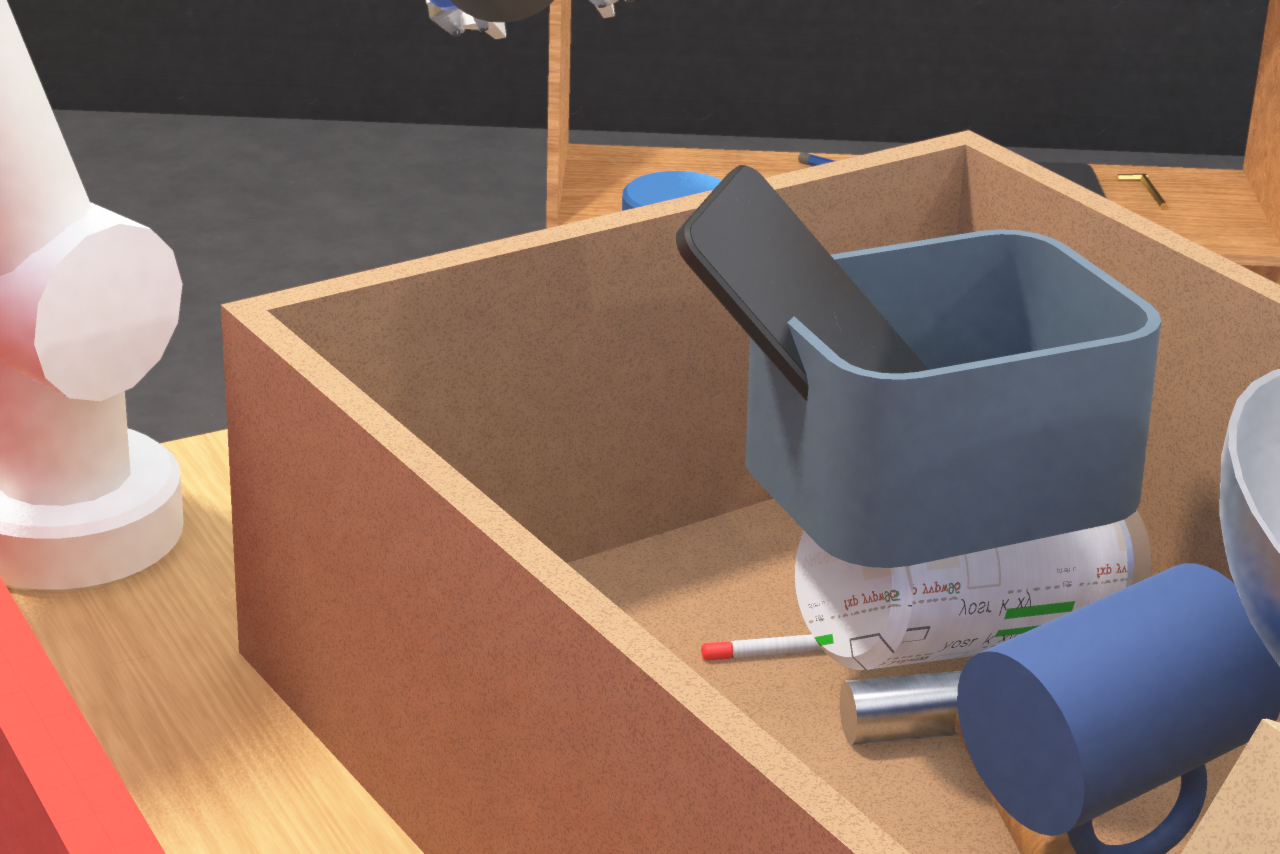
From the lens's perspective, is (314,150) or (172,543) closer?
(172,543)

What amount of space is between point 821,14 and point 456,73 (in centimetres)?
58.6

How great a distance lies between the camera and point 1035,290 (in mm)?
1081

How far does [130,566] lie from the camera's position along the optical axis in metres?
1.15

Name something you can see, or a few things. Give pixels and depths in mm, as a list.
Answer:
- bin [966, 422]: 966 mm

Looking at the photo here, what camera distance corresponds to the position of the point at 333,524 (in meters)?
0.98

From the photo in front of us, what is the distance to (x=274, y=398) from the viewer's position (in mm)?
1000

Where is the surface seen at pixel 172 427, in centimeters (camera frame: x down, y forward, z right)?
(0.1, 309.8, -57.9)

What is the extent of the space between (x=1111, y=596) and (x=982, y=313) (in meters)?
0.19

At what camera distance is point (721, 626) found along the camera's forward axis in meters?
1.13

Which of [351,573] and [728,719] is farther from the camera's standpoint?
[351,573]

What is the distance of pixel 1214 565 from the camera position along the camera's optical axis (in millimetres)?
1132

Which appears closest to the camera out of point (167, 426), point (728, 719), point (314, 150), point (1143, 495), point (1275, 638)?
point (728, 719)

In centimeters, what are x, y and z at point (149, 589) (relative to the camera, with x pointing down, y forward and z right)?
(7.5, 114.8, -22.5)

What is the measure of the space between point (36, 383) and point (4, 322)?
0.04 m

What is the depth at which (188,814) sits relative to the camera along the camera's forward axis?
100.1 cm

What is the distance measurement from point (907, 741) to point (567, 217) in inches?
44.33

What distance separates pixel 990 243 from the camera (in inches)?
42.35
